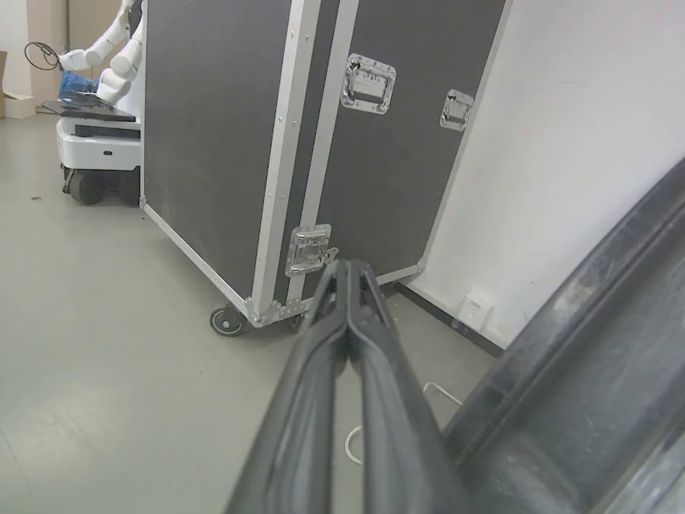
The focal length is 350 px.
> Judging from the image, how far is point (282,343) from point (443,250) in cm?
65.9
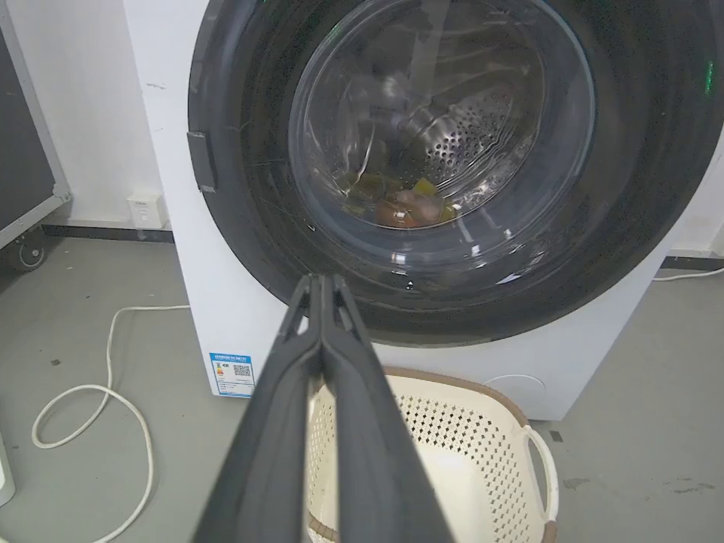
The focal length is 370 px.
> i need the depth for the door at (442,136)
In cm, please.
41.7
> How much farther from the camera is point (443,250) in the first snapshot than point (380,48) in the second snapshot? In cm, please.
93.4
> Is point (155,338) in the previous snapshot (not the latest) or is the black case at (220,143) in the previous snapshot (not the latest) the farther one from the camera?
point (155,338) in the previous snapshot (not the latest)
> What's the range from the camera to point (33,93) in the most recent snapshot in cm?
84.2
